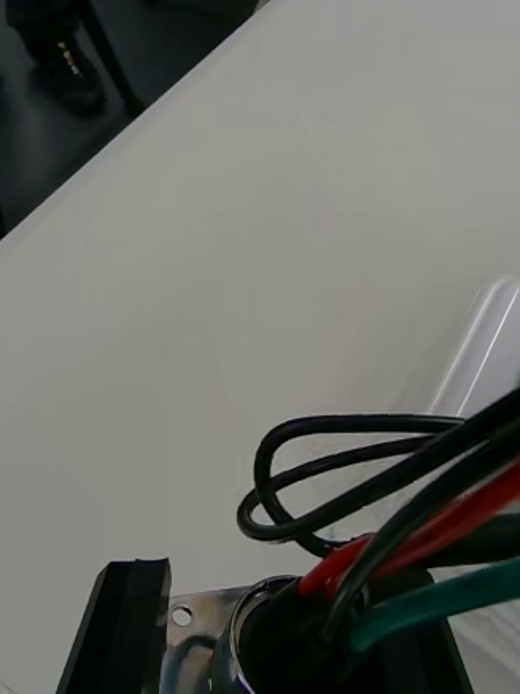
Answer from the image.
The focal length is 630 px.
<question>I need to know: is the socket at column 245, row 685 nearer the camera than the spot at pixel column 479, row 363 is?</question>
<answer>Yes</answer>
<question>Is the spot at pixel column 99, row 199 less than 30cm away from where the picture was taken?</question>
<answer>No</answer>
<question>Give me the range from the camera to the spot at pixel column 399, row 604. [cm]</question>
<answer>7.9cm</answer>
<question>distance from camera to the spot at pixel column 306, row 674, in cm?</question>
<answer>8.6cm</answer>
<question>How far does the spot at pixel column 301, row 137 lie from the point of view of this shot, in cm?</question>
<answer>44.4cm</answer>
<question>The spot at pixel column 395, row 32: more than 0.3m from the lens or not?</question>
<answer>Yes</answer>
